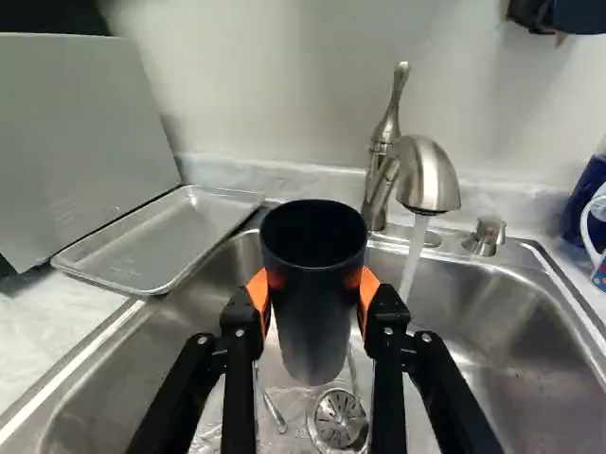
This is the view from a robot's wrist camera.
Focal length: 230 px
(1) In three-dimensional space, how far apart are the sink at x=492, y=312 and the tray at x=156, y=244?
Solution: Approx. 0.614 m
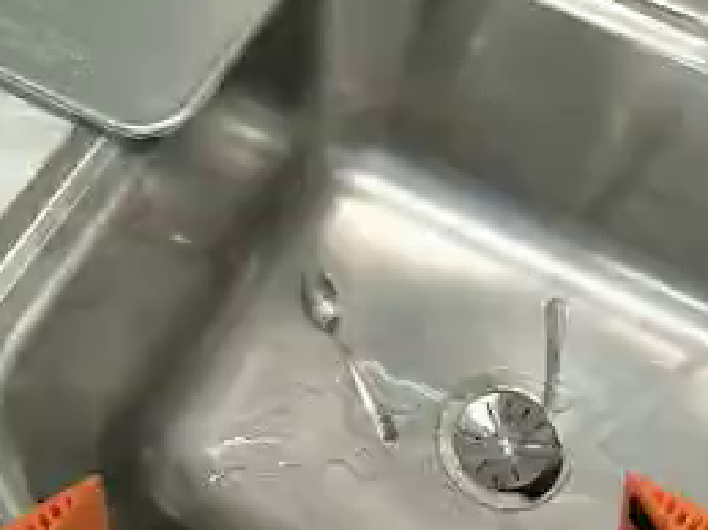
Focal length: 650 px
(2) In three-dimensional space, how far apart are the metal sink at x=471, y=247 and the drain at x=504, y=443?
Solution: Approx. 0.170 m
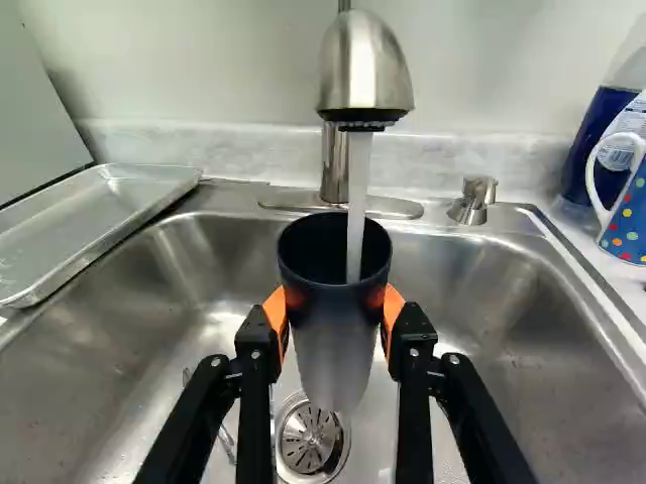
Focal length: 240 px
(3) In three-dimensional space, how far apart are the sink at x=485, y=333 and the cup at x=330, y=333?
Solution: Approx. 0.328 m
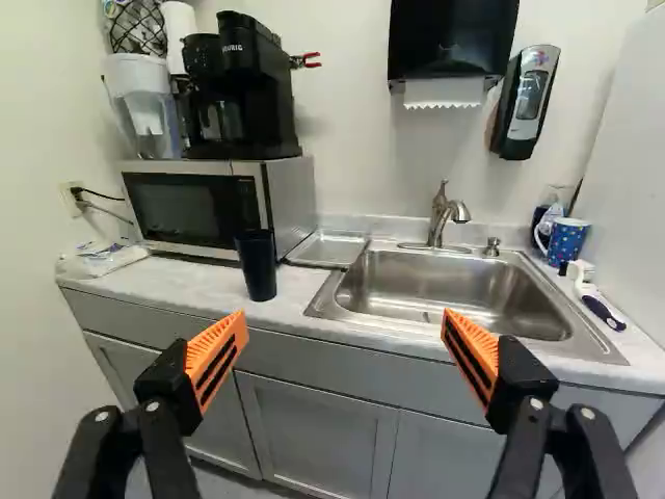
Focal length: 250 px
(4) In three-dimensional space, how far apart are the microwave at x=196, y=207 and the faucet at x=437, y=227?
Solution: Approx. 0.774 m
